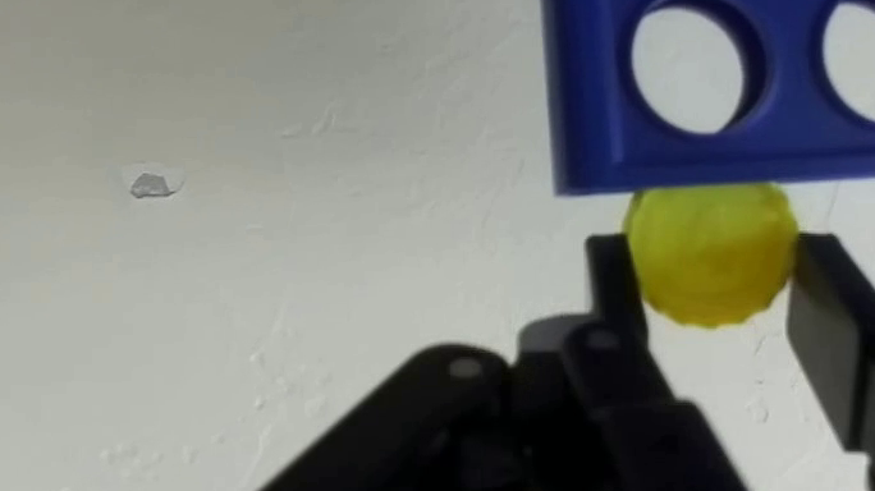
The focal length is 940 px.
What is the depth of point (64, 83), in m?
0.33
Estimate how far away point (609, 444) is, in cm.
9.6
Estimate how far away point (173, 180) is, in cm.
33.4
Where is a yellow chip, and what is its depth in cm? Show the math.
Position in the image: (710, 232)
Opposite edges: (708, 187), (715, 327)
Size in the image = √((715 - 708)² + (327 - 187)²) = 140 px
True size ≈ 2.5 cm
Depth = focal length · true size / size in the image = 940 · 2.5 / 140 = 16.8 cm
